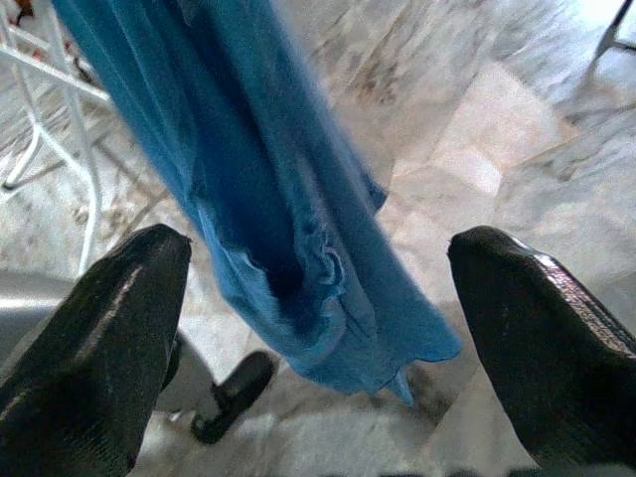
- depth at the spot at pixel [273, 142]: 12.5 cm
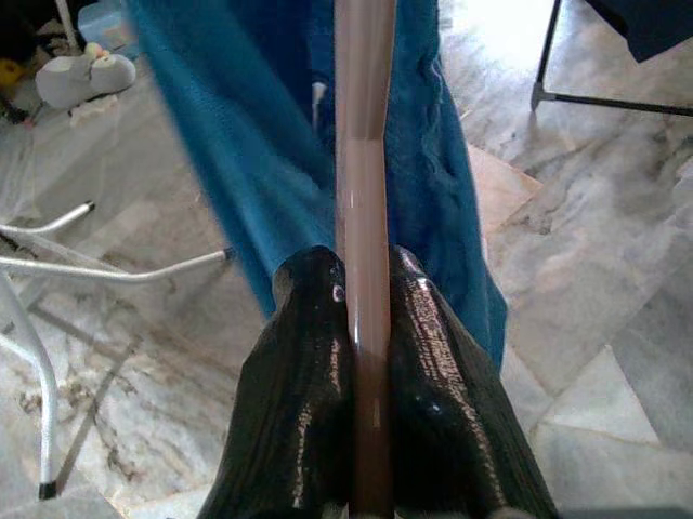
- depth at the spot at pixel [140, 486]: 81.9 cm
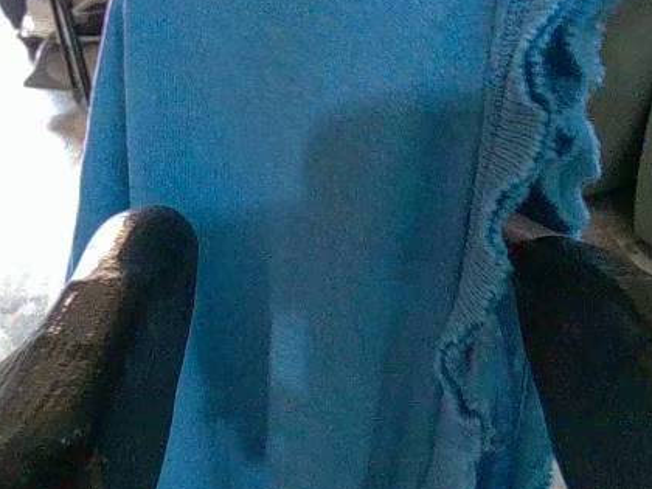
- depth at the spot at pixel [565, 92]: 8.8 cm
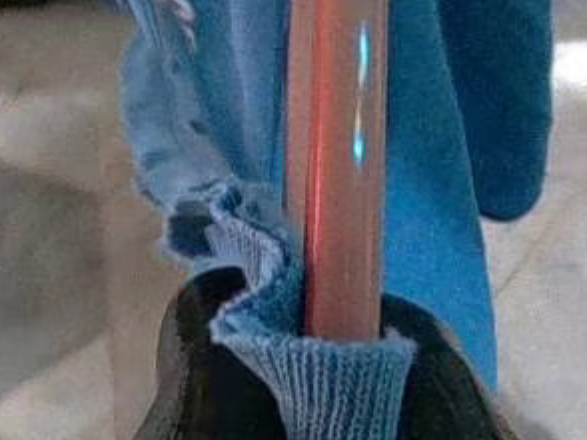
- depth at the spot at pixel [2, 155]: 101.7 cm
